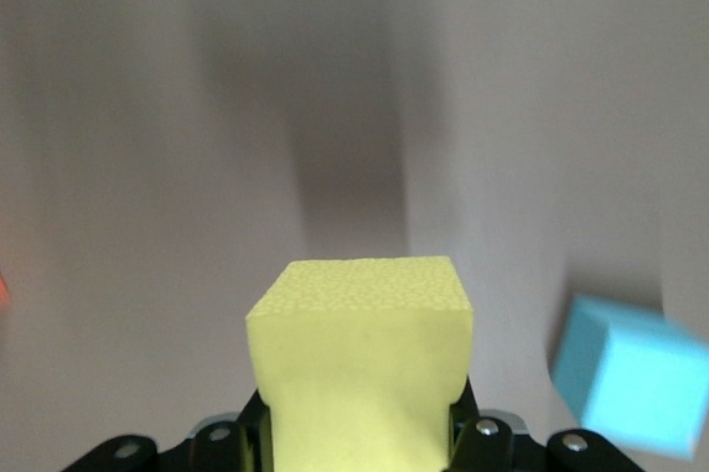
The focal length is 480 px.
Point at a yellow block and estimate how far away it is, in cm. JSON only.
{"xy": [360, 342], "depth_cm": 12.6}
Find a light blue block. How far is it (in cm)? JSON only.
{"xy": [635, 375], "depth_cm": 25.8}
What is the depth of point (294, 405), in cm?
13.0
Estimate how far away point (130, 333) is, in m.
0.315
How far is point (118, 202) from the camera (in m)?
0.304
